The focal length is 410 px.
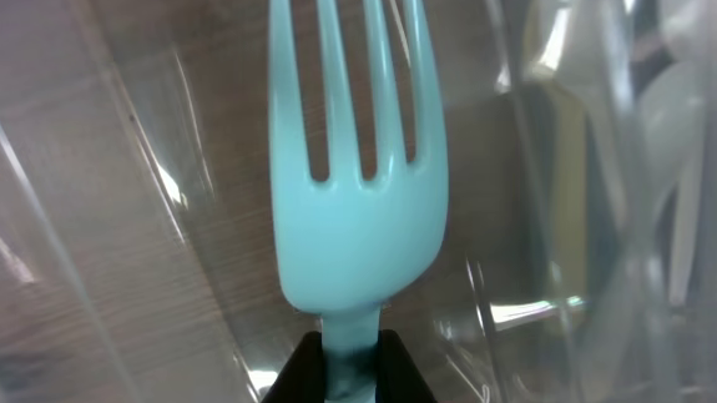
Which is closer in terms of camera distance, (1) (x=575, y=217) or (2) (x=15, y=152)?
(2) (x=15, y=152)

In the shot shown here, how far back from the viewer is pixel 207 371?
0.179 m

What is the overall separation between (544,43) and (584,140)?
46 millimetres

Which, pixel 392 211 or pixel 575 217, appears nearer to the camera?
pixel 392 211

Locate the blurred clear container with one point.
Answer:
(553, 317)

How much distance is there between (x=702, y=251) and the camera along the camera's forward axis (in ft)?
0.653

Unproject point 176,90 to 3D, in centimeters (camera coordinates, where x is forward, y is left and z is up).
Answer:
(15.7, 7.1, 4.3)

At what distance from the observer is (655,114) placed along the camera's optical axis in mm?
183

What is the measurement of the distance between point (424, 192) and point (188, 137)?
11.3 centimetres

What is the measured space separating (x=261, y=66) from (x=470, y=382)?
17.3 centimetres

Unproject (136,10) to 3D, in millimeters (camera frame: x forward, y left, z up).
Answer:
(150, 83, 71)

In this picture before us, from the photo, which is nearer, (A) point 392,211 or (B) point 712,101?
(A) point 392,211

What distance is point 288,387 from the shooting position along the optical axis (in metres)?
0.066

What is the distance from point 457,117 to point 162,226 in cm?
13.1

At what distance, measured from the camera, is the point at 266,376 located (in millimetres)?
183

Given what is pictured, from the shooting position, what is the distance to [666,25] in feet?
0.578

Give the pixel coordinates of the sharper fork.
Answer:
(359, 218)

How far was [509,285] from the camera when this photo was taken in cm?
19.0

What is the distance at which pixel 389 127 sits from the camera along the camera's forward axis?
0.270 feet
